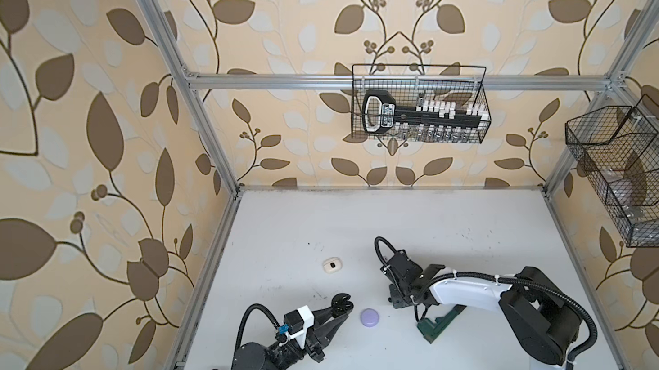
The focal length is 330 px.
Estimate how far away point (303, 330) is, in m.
0.60
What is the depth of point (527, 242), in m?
1.07
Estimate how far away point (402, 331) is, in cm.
89.1
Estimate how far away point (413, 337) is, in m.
0.88
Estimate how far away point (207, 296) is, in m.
0.97
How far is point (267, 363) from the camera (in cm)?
58.4
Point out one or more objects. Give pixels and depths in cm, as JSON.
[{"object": "white earbud charging case", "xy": [330, 265], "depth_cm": 99.1}, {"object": "purple round earbud case", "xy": [369, 318], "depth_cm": 90.1}]
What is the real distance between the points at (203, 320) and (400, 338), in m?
0.55
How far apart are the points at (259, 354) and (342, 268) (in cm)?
46.3
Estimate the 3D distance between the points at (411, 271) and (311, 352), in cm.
27.3
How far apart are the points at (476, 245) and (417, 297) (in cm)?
45.7
